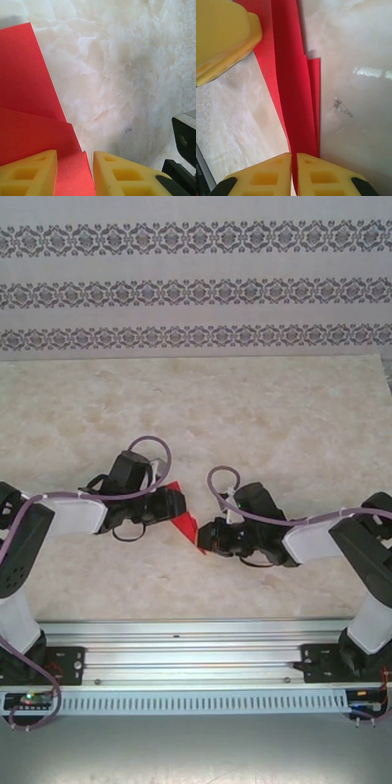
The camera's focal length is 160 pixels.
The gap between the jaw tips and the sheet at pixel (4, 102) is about 5.0 centimeters.
